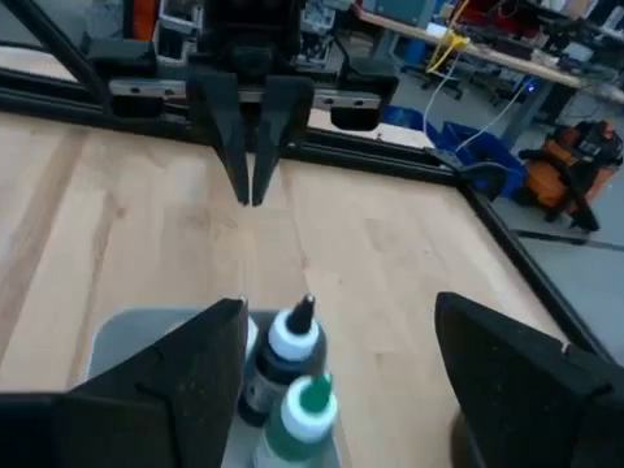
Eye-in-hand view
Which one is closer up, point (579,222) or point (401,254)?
Going with point (401,254).
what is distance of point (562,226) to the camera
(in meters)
It's roughly 2.728 m from the lens.
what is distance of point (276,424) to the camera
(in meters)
About 0.217 m from the camera.
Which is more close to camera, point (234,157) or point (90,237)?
It's point (234,157).
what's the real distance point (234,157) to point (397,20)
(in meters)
About 2.071 m apart.
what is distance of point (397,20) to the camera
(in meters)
Looks like 2.008 m.
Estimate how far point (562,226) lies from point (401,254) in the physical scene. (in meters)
Around 2.685 m.
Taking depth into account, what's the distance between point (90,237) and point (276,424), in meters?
About 0.259 m, straight-line.
